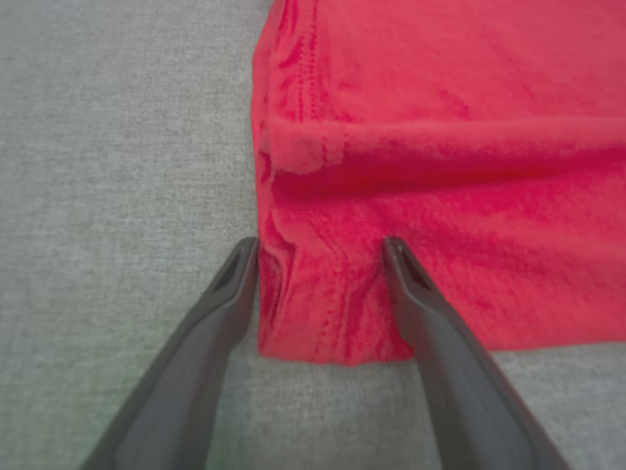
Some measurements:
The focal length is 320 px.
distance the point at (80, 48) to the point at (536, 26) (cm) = 21.4
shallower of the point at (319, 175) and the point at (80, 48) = point at (319, 175)
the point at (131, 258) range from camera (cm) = 9.7
